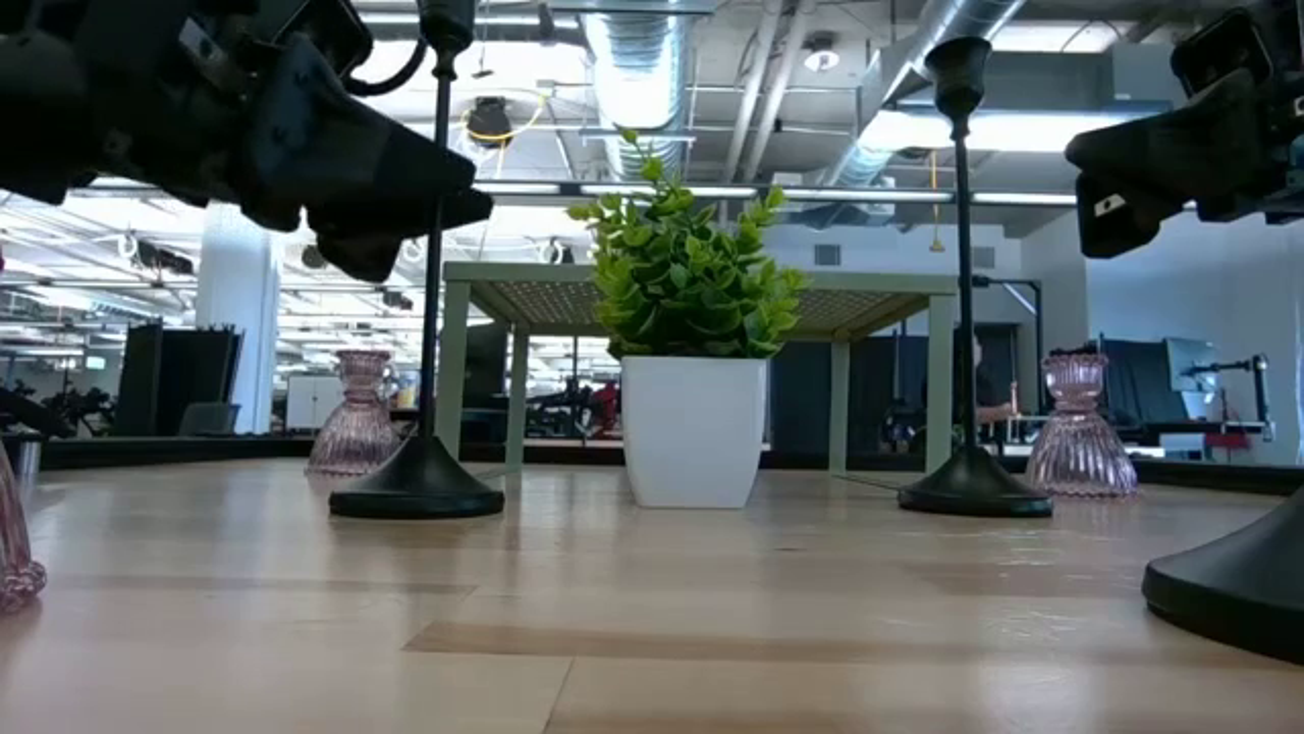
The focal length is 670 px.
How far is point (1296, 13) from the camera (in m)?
0.33
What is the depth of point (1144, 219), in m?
0.38
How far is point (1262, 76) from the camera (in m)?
0.35
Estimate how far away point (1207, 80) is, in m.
0.38
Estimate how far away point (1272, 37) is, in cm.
34.6
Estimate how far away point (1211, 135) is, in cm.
34.2
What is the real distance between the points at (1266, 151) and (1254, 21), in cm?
8.0
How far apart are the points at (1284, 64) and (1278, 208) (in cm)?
7.4
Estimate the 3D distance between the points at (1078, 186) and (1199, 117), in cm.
11.1
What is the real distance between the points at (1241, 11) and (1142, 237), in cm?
12.4
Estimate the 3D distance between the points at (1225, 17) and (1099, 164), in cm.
10.9
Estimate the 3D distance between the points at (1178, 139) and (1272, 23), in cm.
7.8
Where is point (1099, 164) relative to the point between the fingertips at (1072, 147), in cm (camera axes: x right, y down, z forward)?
1.2, 1.0, -0.3
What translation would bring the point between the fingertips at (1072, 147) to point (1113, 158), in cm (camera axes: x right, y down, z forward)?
1.6, 0.8, -0.8
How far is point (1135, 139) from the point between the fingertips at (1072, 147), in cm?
2.8
